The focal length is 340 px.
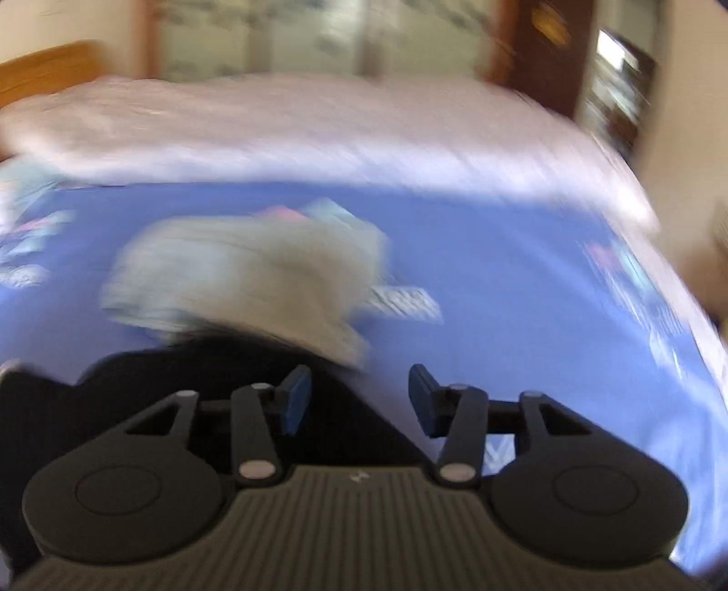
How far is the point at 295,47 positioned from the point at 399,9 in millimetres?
626

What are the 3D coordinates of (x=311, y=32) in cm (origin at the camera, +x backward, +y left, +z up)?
(-146.7, 26.7, 146.7)

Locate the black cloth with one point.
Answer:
(136, 395)

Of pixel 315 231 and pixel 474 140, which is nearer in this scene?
pixel 315 231

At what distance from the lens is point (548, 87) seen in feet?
6.05

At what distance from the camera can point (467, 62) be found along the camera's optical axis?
1584mm

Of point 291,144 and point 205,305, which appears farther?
point 291,144

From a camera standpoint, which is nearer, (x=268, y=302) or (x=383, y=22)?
(x=268, y=302)

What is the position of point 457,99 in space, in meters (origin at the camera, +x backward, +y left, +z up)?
(-0.913, -0.310, 0.616)

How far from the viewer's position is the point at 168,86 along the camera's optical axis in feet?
3.54

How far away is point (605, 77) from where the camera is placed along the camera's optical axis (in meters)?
1.71

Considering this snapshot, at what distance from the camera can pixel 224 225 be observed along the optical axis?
0.37 meters

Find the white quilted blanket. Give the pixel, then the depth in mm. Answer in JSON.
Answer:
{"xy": [318, 131], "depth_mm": 630}

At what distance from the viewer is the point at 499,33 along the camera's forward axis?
1.54 metres

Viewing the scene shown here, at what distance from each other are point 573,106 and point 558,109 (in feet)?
0.54

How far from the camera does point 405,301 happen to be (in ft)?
1.28

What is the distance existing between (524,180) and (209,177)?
2.078 ft

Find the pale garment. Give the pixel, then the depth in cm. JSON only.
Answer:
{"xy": [245, 272], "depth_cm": 33.3}

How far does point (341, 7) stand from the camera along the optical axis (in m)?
1.37

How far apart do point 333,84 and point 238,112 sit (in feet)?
1.37
